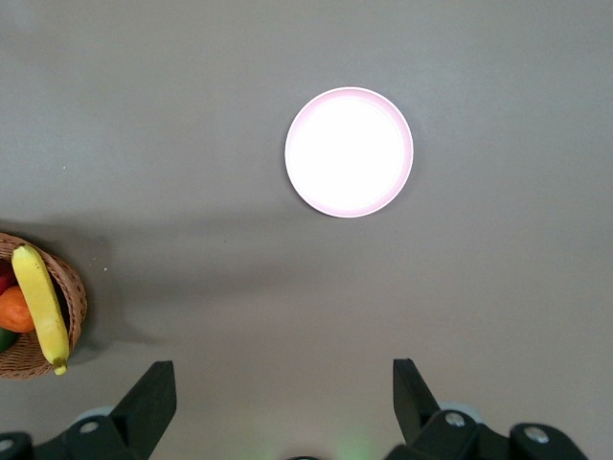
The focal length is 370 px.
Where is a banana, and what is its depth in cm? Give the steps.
Pixel: (29, 265)
Edges: (21, 245), (65, 370)
Size in pixels = √((65 − 21)² + (370 − 245)²) = 133 px
Physical size ≈ 20.1 cm
Distance from the camera = focal length × physical size ÷ size in pixels = 370 × 20.1 ÷ 133 = 55.9 cm
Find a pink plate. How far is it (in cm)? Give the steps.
Pixel: (350, 141)
Edges: (349, 87), (349, 217)
Size in pixels = 217 − 87 = 130 px
Physical size ≈ 19.6 cm
Distance from the camera = focal length × physical size ÷ size in pixels = 370 × 19.6 ÷ 130 = 55.8 cm
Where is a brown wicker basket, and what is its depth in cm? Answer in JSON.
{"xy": [22, 361], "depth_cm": 61.6}
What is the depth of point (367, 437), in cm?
68.5
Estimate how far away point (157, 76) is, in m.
0.572
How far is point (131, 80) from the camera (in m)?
0.574
